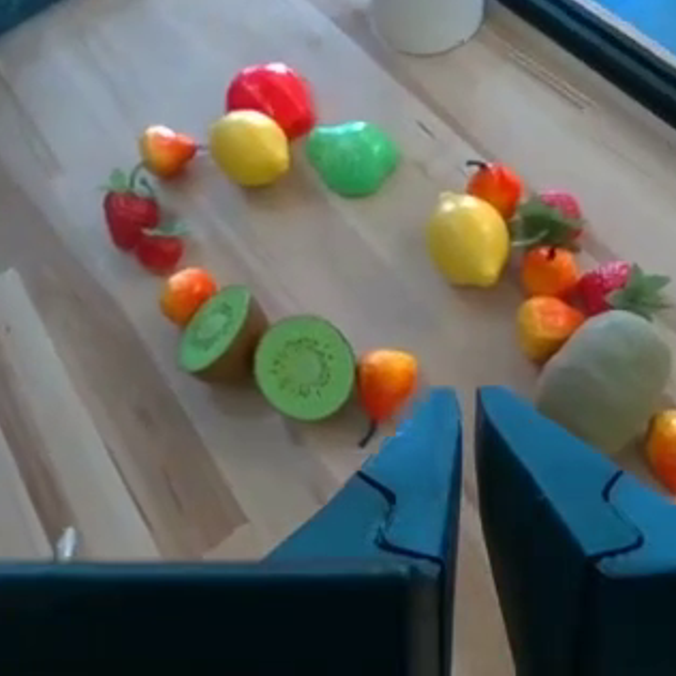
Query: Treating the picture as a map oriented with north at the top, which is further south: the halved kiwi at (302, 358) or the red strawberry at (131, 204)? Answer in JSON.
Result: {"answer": "the halved kiwi"}
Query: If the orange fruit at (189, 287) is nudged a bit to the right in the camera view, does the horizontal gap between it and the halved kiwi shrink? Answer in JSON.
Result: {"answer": "yes"}
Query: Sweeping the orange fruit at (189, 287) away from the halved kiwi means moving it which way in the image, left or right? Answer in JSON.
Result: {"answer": "left"}
